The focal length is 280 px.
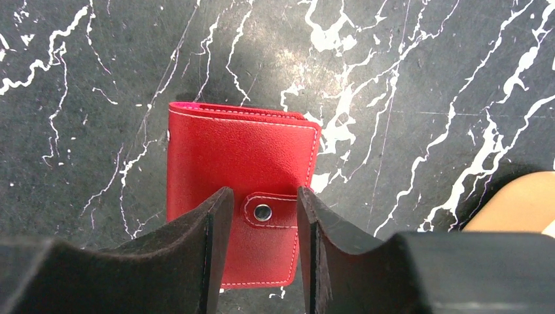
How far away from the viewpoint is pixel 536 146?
0.184 m

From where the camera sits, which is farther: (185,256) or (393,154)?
(393,154)

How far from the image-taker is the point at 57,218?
163mm

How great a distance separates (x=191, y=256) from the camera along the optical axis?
75 mm

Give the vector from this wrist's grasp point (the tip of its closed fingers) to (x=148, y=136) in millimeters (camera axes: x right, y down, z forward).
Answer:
(-63, -30, 5)

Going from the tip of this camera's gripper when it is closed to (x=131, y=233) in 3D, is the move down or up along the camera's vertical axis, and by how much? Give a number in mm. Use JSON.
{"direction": "down", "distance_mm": 27}

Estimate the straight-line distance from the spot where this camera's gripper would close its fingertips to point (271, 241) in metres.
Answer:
0.031

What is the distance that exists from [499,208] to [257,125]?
6.34 inches

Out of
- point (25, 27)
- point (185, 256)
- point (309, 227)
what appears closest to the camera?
point (185, 256)

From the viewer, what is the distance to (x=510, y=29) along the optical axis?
0.159 m

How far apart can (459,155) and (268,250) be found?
0.135m

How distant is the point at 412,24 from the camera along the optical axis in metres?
0.152

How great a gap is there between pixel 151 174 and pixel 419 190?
16.6 centimetres

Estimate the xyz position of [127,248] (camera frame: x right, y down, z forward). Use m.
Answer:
(-0.038, 0.022, 0.070)

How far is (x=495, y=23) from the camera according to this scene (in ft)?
0.514

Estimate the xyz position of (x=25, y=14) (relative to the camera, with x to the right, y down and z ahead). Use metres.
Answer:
(-0.117, -0.068, 0.131)

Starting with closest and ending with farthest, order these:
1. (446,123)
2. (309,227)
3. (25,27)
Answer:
(309,227)
(25,27)
(446,123)

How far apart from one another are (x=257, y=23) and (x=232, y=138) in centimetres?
6.0

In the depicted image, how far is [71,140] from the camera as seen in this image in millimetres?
150

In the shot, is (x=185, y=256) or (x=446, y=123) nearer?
(x=185, y=256)

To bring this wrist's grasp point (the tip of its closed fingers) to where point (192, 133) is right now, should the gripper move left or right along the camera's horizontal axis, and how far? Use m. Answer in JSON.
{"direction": "left", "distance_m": 0.033}

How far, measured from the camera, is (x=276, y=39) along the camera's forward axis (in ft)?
0.481

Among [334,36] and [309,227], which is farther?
[334,36]

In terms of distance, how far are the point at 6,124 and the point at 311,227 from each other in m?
0.164

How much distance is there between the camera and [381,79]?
0.159 metres

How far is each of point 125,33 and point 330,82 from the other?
0.352 ft

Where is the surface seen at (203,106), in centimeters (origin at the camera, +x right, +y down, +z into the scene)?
(-3.7, -2.7, 14.1)
